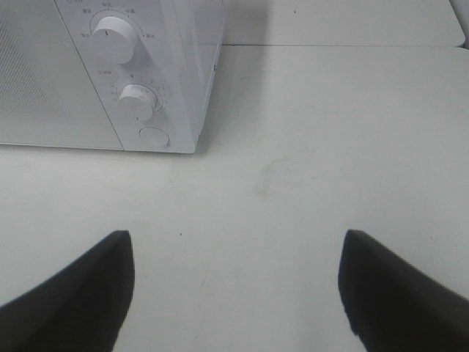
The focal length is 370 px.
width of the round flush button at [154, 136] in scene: 36 mm
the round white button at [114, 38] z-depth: 317 mm
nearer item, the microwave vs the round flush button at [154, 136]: the microwave
